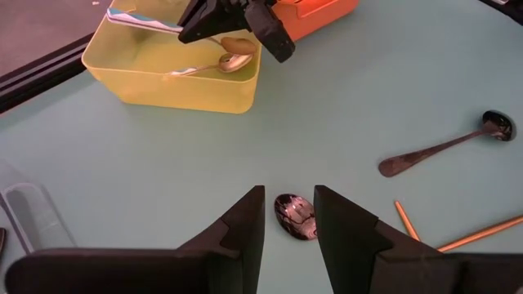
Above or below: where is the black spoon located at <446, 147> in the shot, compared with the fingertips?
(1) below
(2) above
2

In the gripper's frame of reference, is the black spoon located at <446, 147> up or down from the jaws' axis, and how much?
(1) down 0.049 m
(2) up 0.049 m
1

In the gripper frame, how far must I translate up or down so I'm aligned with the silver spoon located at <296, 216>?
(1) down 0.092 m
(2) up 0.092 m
1

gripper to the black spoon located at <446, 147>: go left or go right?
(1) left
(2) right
2

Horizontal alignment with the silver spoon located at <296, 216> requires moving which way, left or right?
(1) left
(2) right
2

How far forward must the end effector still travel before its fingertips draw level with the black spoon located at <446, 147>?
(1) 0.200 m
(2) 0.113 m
1

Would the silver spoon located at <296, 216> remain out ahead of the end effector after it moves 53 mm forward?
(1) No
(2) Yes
2

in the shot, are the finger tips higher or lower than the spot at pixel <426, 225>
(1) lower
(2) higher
2

